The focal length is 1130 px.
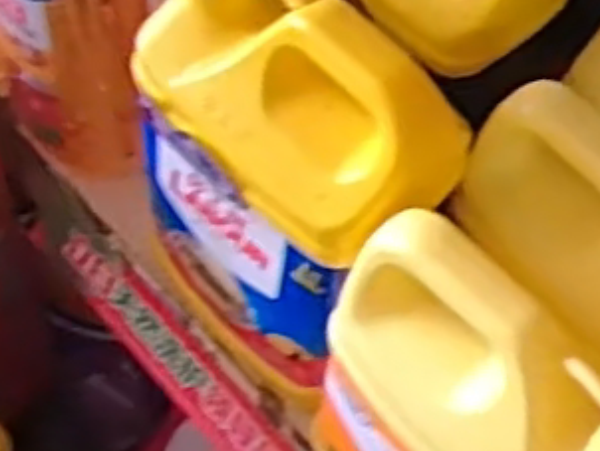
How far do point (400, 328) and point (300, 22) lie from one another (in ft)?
0.410

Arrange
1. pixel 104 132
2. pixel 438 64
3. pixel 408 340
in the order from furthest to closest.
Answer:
pixel 104 132 → pixel 438 64 → pixel 408 340

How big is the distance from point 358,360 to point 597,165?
0.403 feet

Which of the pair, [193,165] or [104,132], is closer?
[193,165]

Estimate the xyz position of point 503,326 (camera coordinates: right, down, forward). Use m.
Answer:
(0.073, 0.036, 0.406)

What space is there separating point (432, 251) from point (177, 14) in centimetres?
15.4

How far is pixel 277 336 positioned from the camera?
0.559 meters

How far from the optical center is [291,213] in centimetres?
46.0

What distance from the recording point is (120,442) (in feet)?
3.244

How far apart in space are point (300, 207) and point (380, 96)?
0.197ft

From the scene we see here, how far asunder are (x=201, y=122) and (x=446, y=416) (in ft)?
0.505

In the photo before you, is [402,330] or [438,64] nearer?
[402,330]

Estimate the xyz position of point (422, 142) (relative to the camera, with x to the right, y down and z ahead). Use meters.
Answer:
(0.047, -0.032, 0.435)

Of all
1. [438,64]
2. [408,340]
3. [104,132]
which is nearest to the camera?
[408,340]

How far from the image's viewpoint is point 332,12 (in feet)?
1.423

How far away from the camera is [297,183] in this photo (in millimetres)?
452

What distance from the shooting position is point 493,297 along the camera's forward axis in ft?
1.343

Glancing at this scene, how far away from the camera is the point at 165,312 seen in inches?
25.37

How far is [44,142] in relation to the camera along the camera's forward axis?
67.4 centimetres

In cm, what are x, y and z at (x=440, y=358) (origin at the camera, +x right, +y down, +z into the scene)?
(5.3, 5.0, 43.3)

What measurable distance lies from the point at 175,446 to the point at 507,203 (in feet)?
1.491

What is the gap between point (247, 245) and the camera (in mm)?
515
